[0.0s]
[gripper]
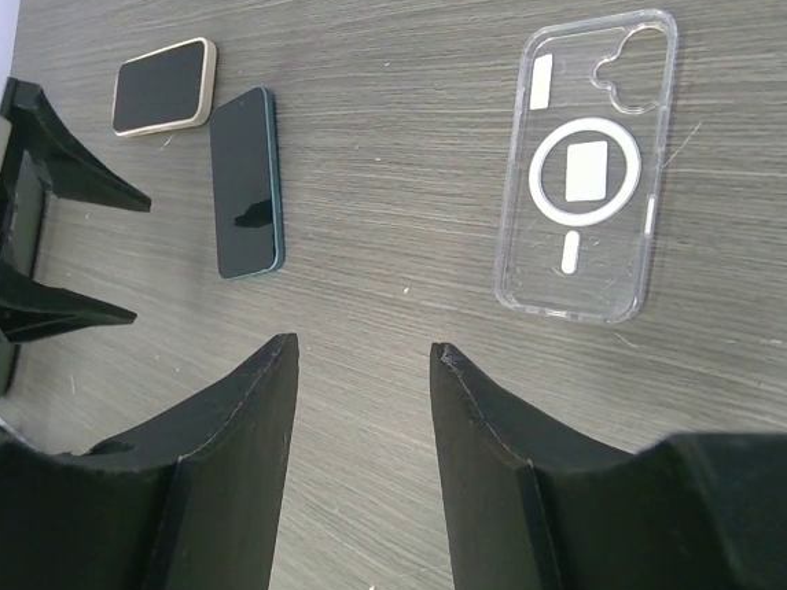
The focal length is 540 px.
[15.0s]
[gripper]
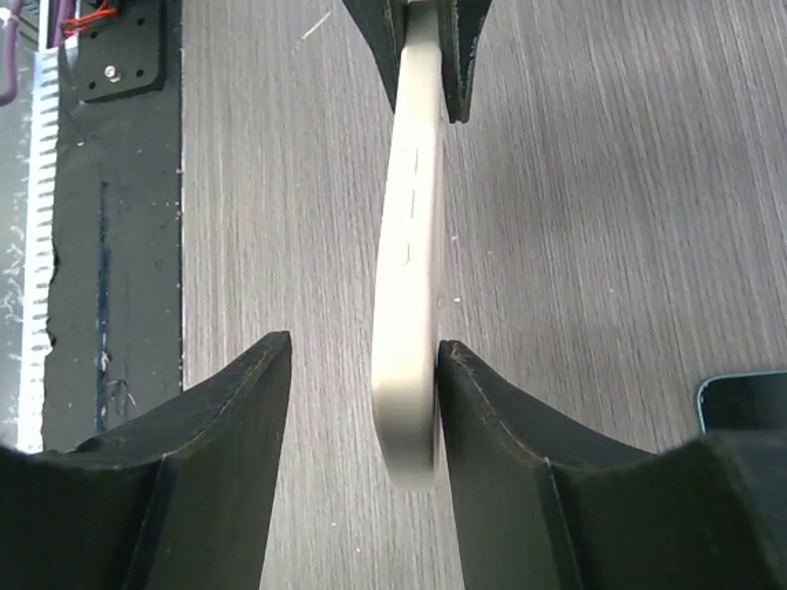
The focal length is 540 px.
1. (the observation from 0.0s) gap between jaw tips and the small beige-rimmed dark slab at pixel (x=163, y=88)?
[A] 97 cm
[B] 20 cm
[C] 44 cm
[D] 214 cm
[C] 44 cm
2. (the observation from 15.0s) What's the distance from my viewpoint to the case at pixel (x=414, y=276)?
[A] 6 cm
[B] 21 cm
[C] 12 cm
[C] 12 cm
